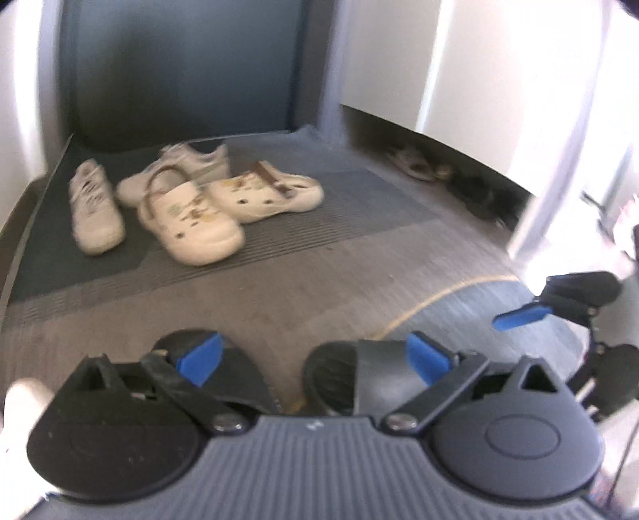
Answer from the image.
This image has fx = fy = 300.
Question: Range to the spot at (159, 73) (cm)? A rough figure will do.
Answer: 76

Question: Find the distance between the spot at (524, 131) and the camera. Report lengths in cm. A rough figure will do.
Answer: 53

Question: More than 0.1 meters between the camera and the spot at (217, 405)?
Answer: No

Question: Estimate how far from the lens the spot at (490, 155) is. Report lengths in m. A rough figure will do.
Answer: 0.63

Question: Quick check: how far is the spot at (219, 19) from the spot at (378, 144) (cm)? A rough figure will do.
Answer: 84

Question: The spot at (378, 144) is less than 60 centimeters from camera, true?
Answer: No

